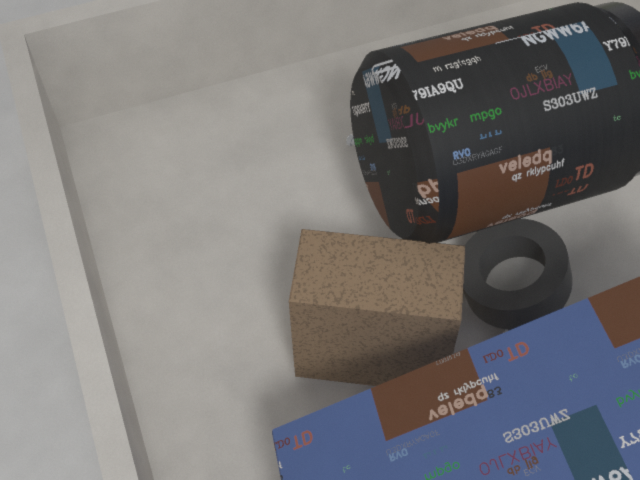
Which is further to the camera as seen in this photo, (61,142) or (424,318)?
(61,142)

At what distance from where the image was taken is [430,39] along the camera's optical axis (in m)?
0.377

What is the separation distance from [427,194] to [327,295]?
5.8cm

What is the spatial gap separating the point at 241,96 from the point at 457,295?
22.2cm

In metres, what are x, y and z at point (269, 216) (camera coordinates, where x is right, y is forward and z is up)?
(-0.027, 0.480, 0.013)

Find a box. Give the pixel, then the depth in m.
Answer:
(373, 306), 0.363 m

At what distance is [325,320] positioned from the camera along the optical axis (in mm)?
375

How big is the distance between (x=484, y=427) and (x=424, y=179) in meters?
0.101

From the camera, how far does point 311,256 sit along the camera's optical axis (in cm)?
37.7

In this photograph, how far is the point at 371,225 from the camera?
47.6 centimetres

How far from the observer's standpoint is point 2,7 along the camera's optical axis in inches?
22.84

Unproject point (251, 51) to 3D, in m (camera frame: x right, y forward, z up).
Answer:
(-0.040, 0.524, 0.111)

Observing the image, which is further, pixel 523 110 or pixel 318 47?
pixel 318 47

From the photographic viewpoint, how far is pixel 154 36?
48.9cm

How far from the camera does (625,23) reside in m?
0.381

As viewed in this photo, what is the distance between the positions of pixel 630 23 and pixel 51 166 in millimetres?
265

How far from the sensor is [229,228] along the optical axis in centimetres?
47.6
